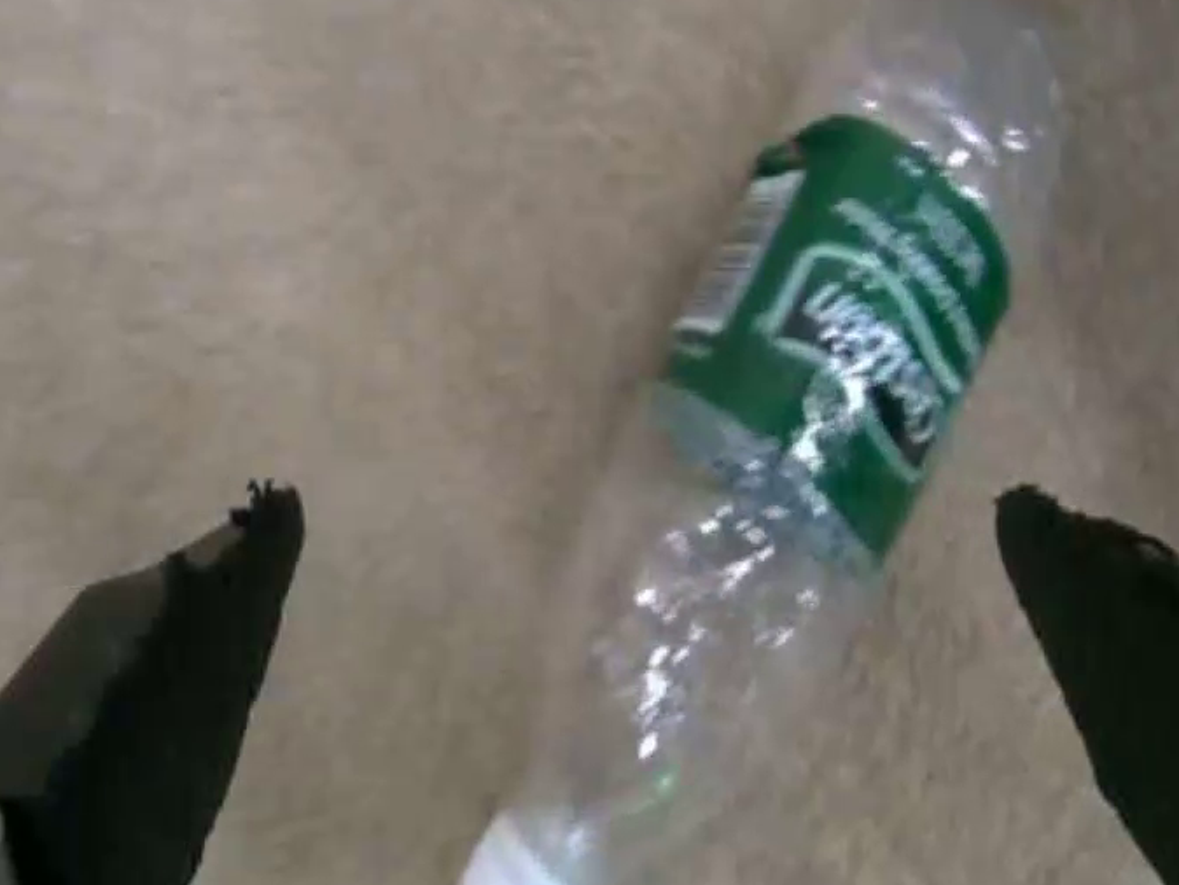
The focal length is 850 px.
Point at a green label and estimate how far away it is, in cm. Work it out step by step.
Position in the image: (847, 306)
Opposite edges: (715, 260), (965, 384)
Apparent size = sqrt((965 - 715)^2 + (384 - 260)^2) = 279 px
Physical size: about 5.6 cm
Distance = focal length * physical size / apparent size = 850 * 5.6 / 279 = 17.1 cm
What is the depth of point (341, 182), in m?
0.209
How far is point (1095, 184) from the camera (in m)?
0.233
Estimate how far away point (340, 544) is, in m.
0.209
